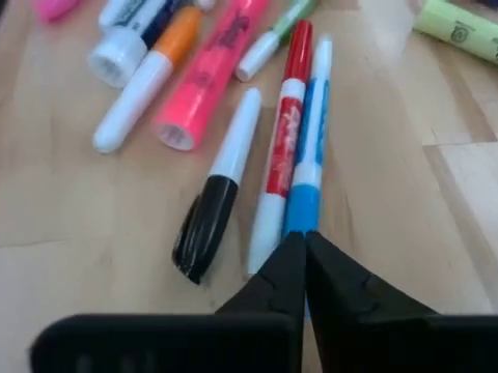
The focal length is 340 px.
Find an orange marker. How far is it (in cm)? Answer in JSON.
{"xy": [165, 56], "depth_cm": 14.7}
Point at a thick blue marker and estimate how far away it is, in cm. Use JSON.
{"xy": [304, 201], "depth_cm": 12.0}
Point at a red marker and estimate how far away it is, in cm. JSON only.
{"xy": [267, 229], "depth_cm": 11.7}
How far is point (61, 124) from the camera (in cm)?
13.5
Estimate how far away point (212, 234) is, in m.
0.11
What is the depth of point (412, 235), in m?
0.13
